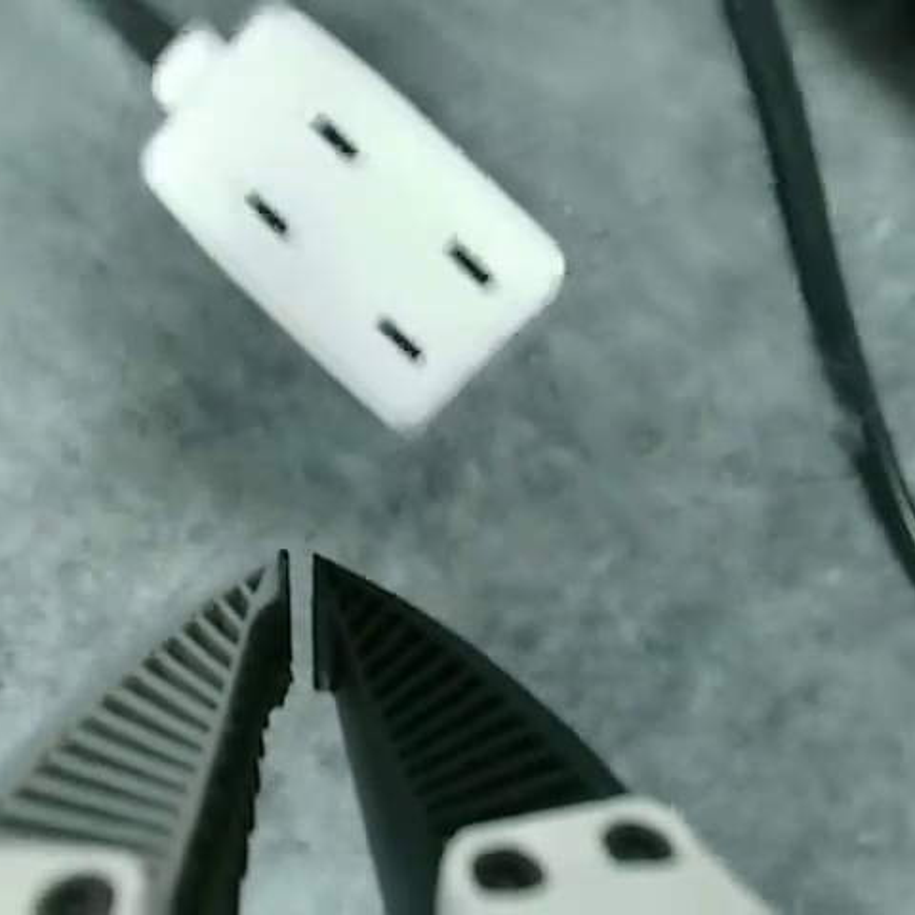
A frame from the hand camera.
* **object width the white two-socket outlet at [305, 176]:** 1.2 inches
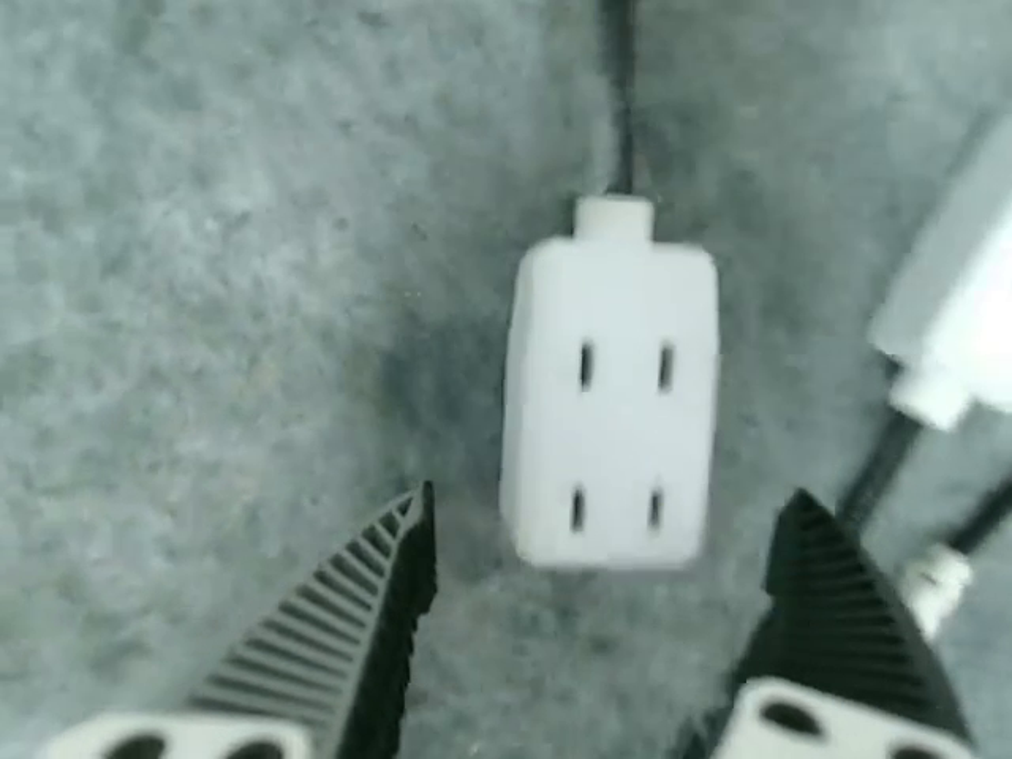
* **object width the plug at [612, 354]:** 1.3 inches
